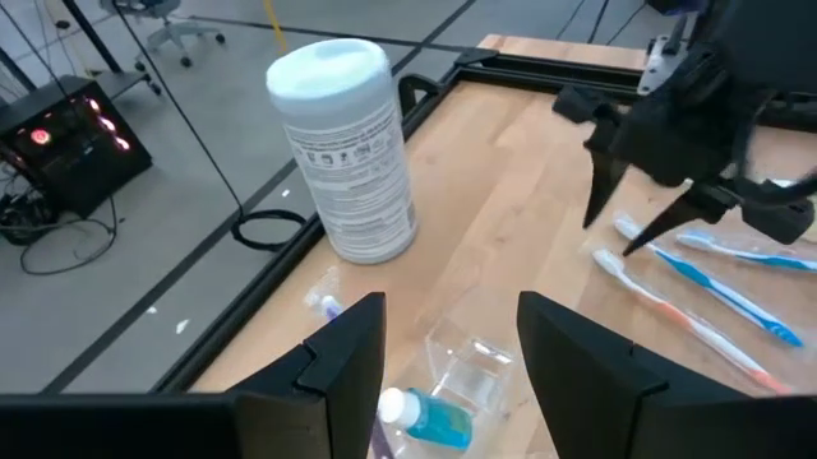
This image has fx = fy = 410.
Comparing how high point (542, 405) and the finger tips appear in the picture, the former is lower.
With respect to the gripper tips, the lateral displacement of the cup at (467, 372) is 3.9 centimeters right.
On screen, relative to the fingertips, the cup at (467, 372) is lower.
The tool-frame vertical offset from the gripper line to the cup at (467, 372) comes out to 19.0 centimeters down.
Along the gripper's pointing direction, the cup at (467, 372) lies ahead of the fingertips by 21.0 centimeters.
